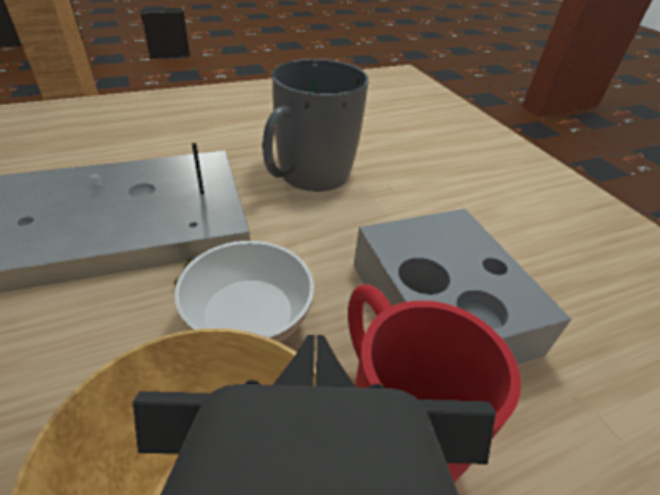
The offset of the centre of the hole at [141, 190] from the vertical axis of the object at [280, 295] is 7 inches.
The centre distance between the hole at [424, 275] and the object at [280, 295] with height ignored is 5 inches.
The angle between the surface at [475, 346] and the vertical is 0°.
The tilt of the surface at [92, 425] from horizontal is 58°.
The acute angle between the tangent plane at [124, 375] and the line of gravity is 27°.
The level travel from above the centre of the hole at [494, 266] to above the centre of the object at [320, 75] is 9 inches.
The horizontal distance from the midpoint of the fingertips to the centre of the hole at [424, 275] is 5 inches.
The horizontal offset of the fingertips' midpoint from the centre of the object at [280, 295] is 4 inches.
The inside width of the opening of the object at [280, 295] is 4 inches.
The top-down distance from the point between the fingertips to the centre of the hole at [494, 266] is 7 inches.
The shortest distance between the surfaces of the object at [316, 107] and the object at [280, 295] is 4 inches.
